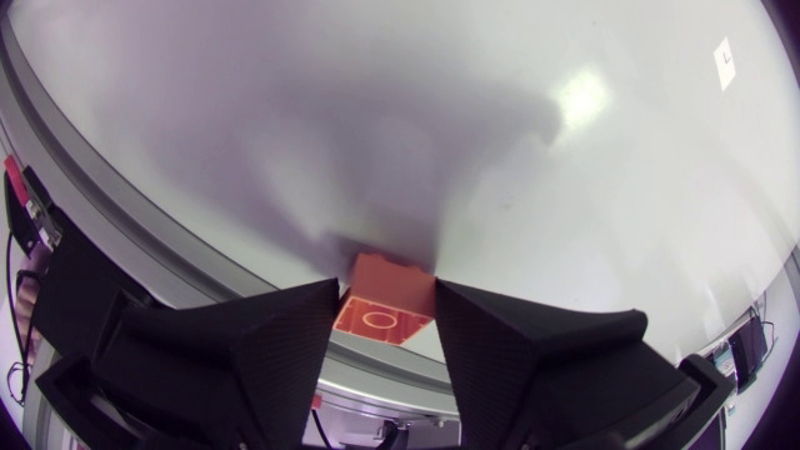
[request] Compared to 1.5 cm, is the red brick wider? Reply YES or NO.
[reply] YES
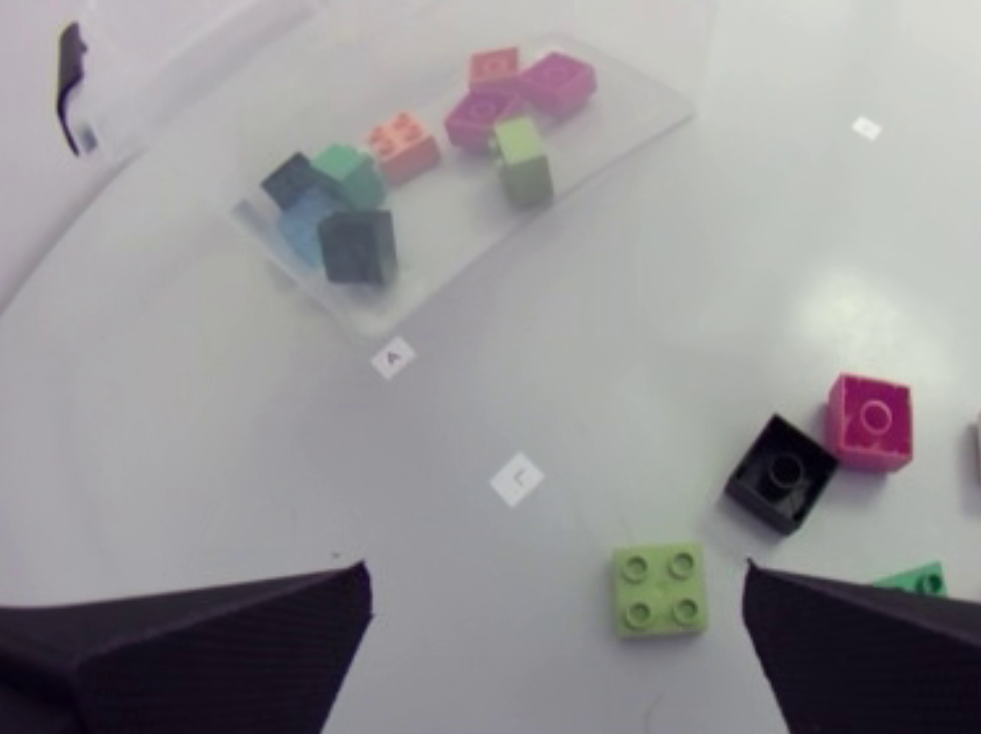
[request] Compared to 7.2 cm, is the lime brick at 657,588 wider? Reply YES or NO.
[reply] NO
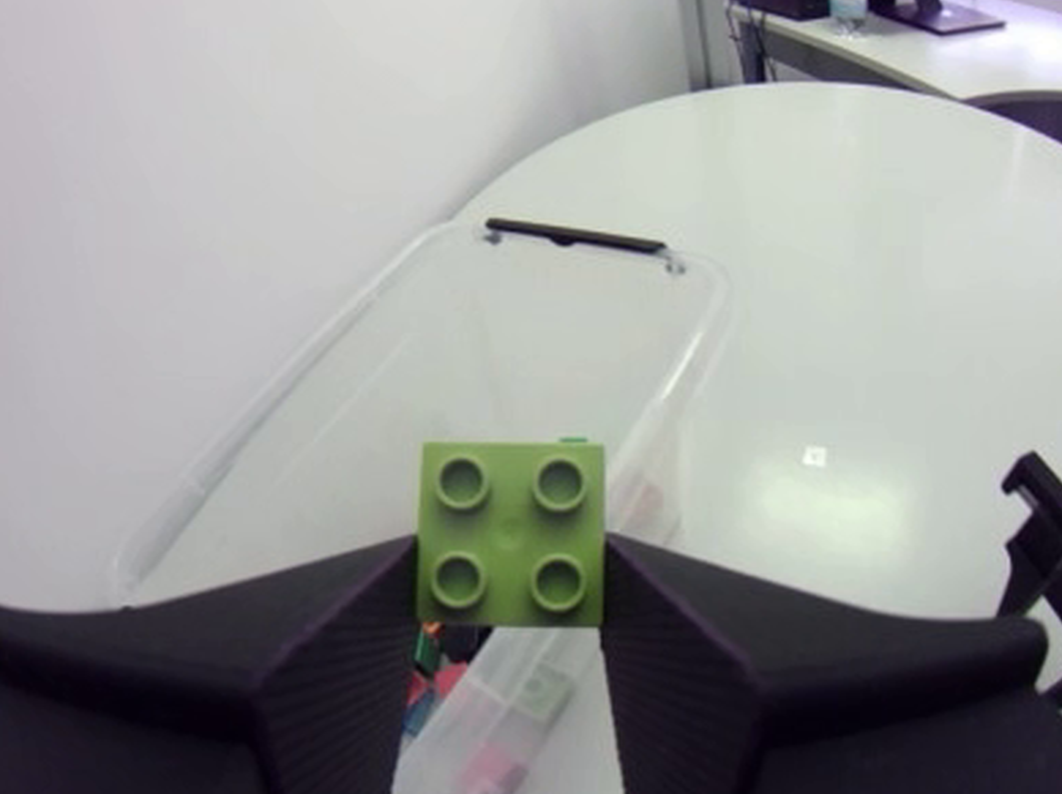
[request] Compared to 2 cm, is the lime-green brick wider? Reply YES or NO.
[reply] YES
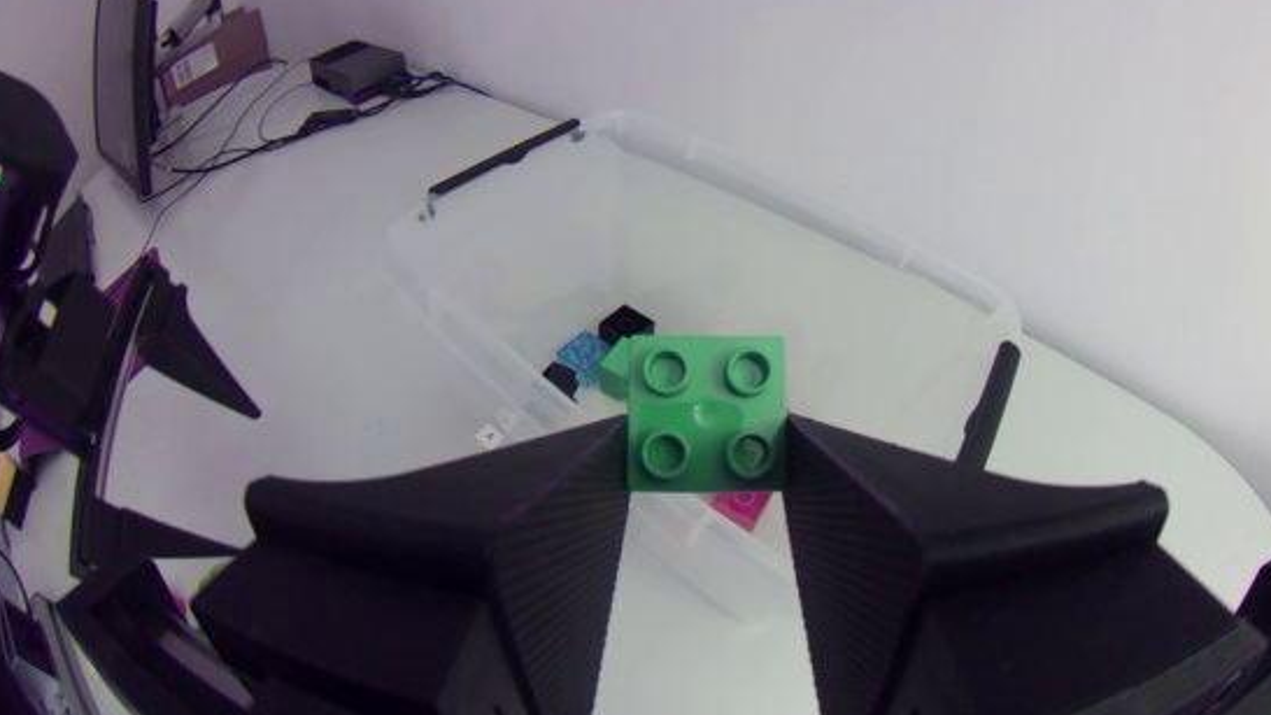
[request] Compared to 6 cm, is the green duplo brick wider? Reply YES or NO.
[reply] NO
